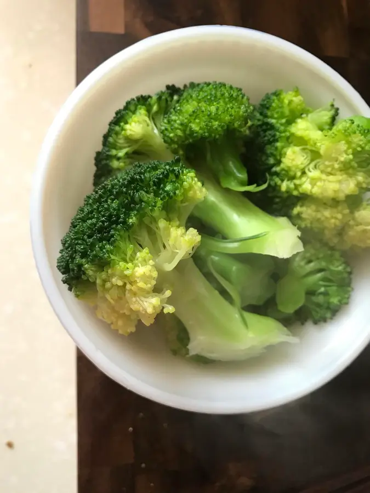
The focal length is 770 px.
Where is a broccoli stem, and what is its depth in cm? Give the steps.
Pixel: (218, 319)
Edge pixels: (166, 277), (261, 350)
Size in the image = √((261 - 166)² + (350 - 277)²) = 120 px
Actual size ≈ 4.5 cm
Distance = focal length · actual size / size in the image = 770 · 4.5 / 120 = 28.9 cm
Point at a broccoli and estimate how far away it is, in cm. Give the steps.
Pixel: (152, 259)
Edge pixels: (90, 195), (244, 356)
Size in the image = √((244 - 90)² + (356 - 195)²) = 223 px
Actual size ≈ 7.6 cm
Distance = focal length · actual size / size in the image = 770 · 7.6 / 223 = 26.2 cm
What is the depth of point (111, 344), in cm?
28.5
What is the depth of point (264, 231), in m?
0.28
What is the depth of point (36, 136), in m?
0.32
